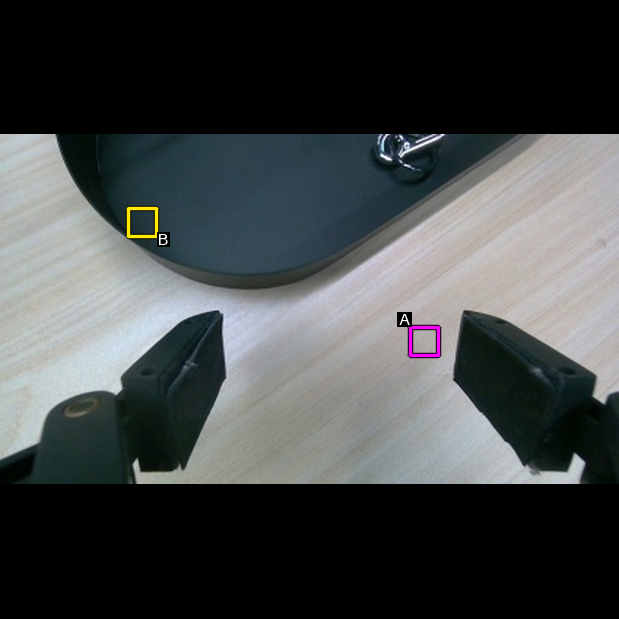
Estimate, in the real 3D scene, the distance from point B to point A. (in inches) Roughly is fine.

6

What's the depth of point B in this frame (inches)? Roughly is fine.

6

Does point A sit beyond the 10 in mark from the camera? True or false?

False

